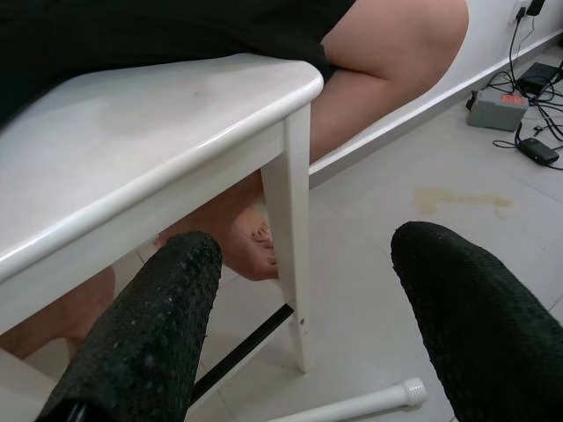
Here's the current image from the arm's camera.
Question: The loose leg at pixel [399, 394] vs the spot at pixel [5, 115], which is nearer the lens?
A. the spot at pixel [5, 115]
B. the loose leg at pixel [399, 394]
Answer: A. the spot at pixel [5, 115]

